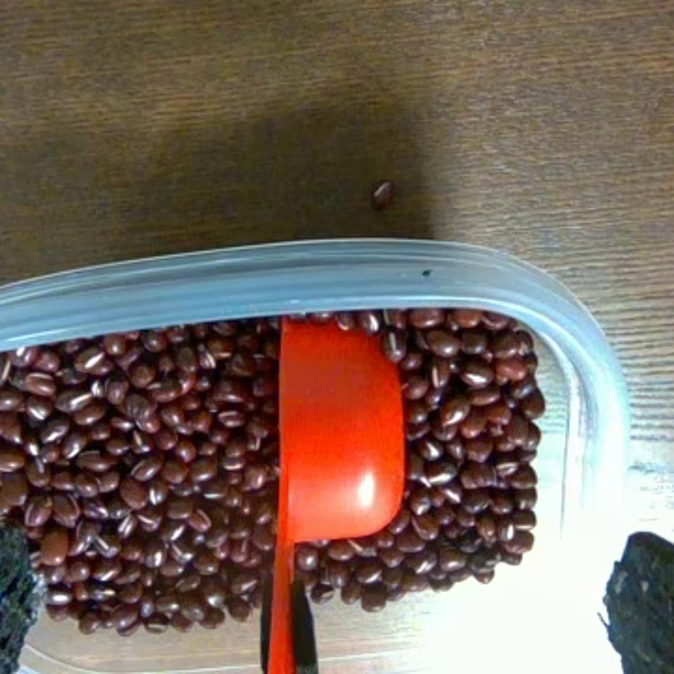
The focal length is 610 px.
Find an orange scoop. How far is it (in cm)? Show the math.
Position in the image: (341, 390)
Edge pixels: (279, 497), (398, 501)
Size in the image = √((398 − 279)² + (501 − 497)²) = 119 px
True size ≈ 2.9 cm
Distance from the camera = focal length × true size / size in the image = 610 × 2.9 / 119 = 14.9 cm
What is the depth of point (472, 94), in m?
0.17
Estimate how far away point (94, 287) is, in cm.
11.5
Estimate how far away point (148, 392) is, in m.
0.15
